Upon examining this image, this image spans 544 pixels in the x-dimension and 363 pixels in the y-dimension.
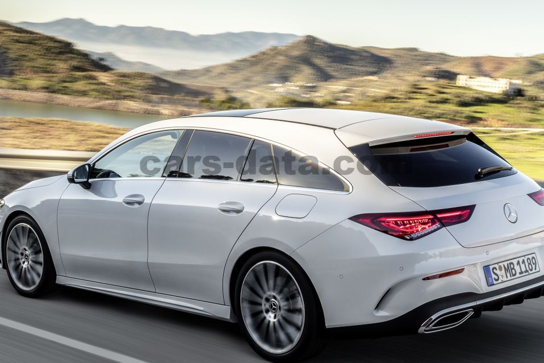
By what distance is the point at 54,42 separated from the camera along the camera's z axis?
1638 inches

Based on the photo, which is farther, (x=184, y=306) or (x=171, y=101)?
(x=171, y=101)

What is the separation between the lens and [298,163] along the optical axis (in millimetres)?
4410

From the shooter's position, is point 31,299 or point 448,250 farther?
point 31,299

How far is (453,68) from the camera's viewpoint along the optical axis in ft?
83.9

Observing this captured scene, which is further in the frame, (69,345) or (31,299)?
(31,299)

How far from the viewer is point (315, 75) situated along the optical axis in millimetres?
24864

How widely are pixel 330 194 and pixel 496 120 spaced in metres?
17.7

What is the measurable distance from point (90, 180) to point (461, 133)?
9.26 ft

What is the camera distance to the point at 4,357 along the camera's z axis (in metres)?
4.53

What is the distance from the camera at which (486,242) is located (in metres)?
3.98

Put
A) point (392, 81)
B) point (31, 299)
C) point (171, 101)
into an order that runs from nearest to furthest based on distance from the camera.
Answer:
point (31, 299)
point (171, 101)
point (392, 81)

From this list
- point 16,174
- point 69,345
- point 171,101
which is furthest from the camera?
point 171,101

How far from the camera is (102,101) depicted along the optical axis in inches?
935

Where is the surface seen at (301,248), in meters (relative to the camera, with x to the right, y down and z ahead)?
(0.17, 0.38, 4.11)

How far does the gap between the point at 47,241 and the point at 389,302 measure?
3174 mm

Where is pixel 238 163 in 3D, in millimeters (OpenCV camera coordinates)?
(-216, -118, 4748)

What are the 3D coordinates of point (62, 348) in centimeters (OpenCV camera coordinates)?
(-136, 108, 472)

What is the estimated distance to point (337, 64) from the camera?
26360mm

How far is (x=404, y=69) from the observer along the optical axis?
25810 millimetres

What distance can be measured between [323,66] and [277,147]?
22.0 m

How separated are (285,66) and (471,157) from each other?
2135 centimetres

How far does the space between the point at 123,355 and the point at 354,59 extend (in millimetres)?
23898
